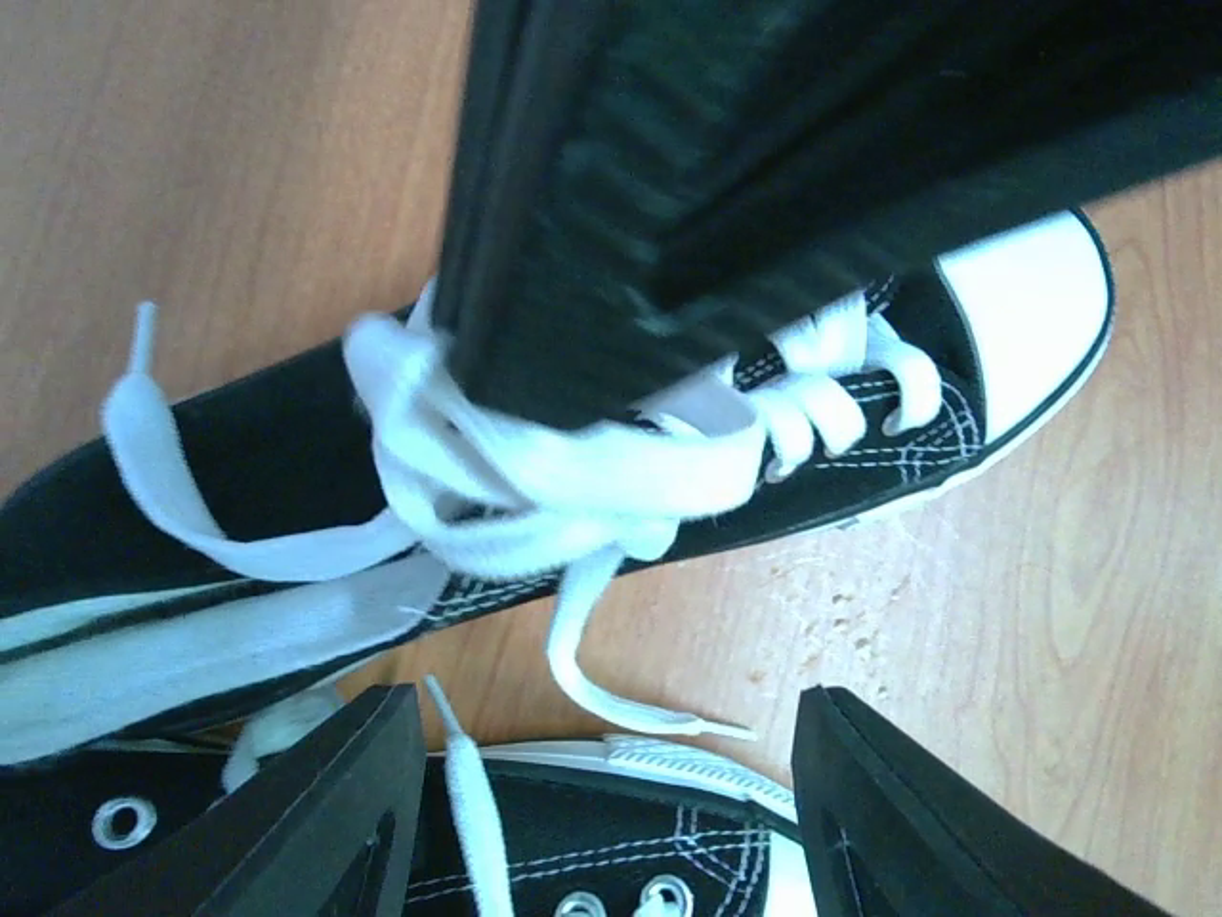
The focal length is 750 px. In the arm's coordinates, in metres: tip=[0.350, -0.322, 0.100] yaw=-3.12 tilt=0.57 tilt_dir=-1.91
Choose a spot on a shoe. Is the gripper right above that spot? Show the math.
Shoe: at (264, 533)
Spot straight below the gripper: (529, 639)
Error right in the image ≈ -0.052 m
Error up in the image ≈ 0.025 m
Image right, in the arm's axes = (cos(yaw), sin(yaw)) = (cos(-3.12), sin(-3.12)) = (-1.000, -0.022)
Image up, in the arm's axes = (-sin(yaw), cos(yaw)) = (0.022, -1.000)
Move = error right × image right + error up × image up = -0.052 × (-1.000, -0.022) + 0.025 × (0.022, -1.000) = (0.053, -0.024) m
Target = tip + move = (0.350, -0.322) + (0.053, -0.024) = (0.403, -0.346) m
Length of the move = √(0.053² + (-0.024)²) = 0.058 m
Lined up (within 0.02 m)? 0.058 ≥ 0.02, so no
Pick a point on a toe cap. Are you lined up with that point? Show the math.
Toe cap: at (1033, 285)
Spot straight below the gripper: (529, 639)
Error right in the image ≈ 0.111 m
Error up in the image ≈ 0.083 m
Image right, in the arm's axes = (cos(yaw), sin(yaw)) = (cos(-3.12), sin(-3.12)) = (-1.000, -0.022)
Image up, in the arm's axes = (-sin(yaw), cos(yaw)) = (0.022, -1.000)
Move = error right × image right + error up × image up = 0.111 × (-1.000, -0.022) + 0.083 × (0.022, -1.000) = (-0.109, -0.085) m
Target = tip + move = (0.350, -0.322) + (-0.109, -0.085) = (0.241, -0.407) m
Length of the move = √((-0.109)² + (-0.085)²) = 0.138 m
Lined up (within 0.02 m)? 0.138 ≥ 0.02, so no
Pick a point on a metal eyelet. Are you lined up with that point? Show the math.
Metal eyelet: at (111, 810)
Spot straight below the gripper: (529, 639)
Error right in the image ≈ -0.077 m
Error up in the image ≈ -0.022 m
Image right, in the arm's axes = (cos(yaw), sin(yaw)) = (cos(-3.12), sin(-3.12)) = (-1.000, -0.022)
Image up, in the arm's axes = (-sin(yaw), cos(yaw)) = (0.022, -1.000)
Move = error right × image right + error up × image up = -0.077 × (-1.000, -0.022) + (-0.022) × (0.022, -1.000) = (0.077, 0.024) m
Target = tip + move = (0.350, -0.322) + (0.077, 0.024) = (0.427, -0.298) m
Length of the move = √(0.077² + 0.024²) = 0.081 m
Lined up (within 0.02 m)? 0.081 ≥ 0.02, so no
